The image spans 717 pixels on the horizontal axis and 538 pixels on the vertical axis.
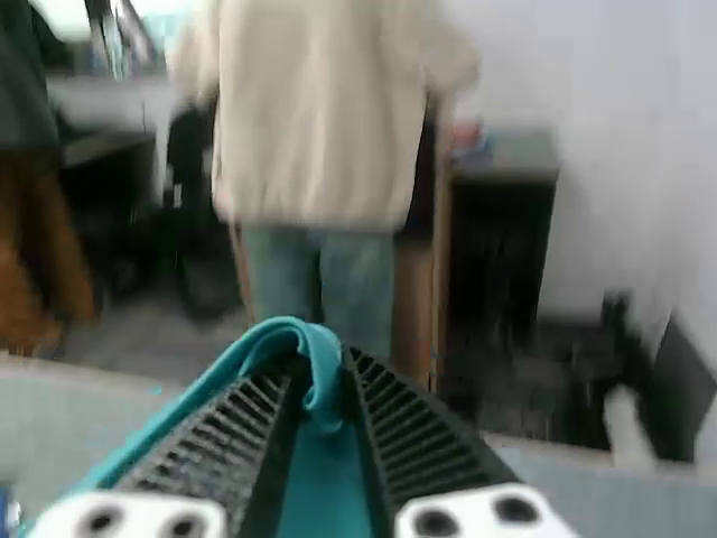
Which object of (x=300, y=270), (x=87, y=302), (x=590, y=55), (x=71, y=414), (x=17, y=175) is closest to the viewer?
(x=71, y=414)

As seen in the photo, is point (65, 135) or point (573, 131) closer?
point (573, 131)

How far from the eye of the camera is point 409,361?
1.389 m

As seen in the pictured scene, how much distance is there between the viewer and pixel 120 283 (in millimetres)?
2286

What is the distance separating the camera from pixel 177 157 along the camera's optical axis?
1989 millimetres

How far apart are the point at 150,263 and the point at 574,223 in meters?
1.756

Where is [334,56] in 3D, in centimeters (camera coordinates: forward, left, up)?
(86.0, 3.1, 34.7)

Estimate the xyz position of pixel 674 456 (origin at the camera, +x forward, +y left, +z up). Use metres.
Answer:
(1.191, -0.754, -0.454)

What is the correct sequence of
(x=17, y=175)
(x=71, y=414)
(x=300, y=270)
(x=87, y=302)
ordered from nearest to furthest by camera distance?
(x=71, y=414), (x=300, y=270), (x=17, y=175), (x=87, y=302)

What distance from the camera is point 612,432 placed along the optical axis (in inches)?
50.31

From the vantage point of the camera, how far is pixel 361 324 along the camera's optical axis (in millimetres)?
1144

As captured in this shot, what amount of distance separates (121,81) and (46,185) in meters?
0.569

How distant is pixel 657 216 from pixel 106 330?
2.049 m

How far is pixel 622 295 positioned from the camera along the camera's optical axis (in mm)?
1822

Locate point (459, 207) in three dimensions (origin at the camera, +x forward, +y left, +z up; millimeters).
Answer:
(1570, -331, 169)

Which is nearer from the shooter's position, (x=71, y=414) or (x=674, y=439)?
(x=71, y=414)

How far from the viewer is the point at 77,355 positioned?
1933mm

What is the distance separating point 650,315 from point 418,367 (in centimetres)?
80.8

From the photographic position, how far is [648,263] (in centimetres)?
173.7

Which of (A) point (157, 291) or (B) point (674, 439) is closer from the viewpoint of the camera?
(B) point (674, 439)

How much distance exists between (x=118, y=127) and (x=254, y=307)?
1493mm

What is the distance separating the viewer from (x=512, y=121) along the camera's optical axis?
1.649 meters

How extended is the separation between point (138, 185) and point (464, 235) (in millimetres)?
1485
